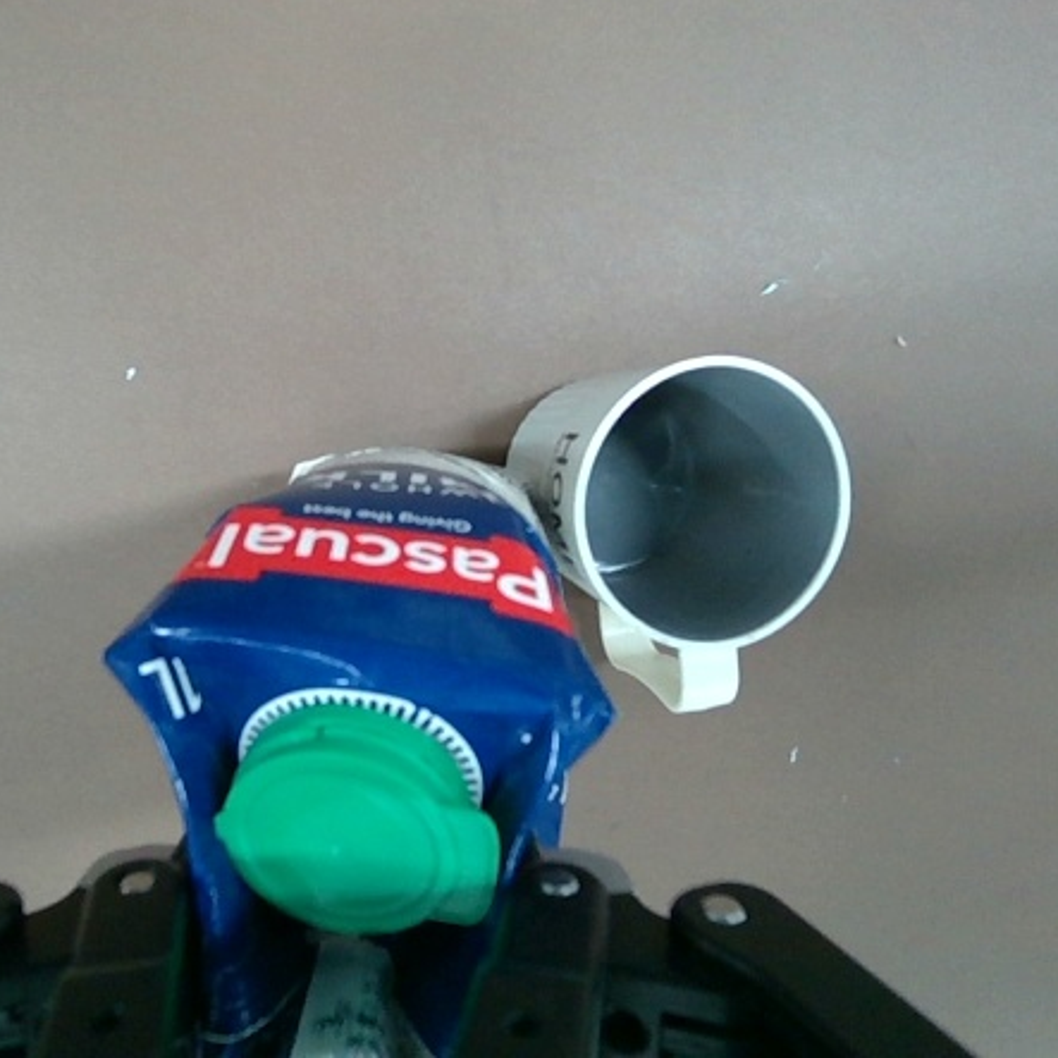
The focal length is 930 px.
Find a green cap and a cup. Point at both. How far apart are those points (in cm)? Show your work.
Green cap: pixel (349, 825), depth: about 11.4 cm
Cup: pixel (689, 483), depth: about 34.0 cm
Offset across the image: about 11.5 cm
Depth offset = 34.0 - 11.4 = 22.6 cm
Distance = sqrt(offset across the image^2 + depth offset^2) = sqrt(11.5^2 + 22.6^2) = 25.4 cm
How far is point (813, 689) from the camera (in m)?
0.370
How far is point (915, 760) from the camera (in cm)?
38.0
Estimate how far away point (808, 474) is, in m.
0.279
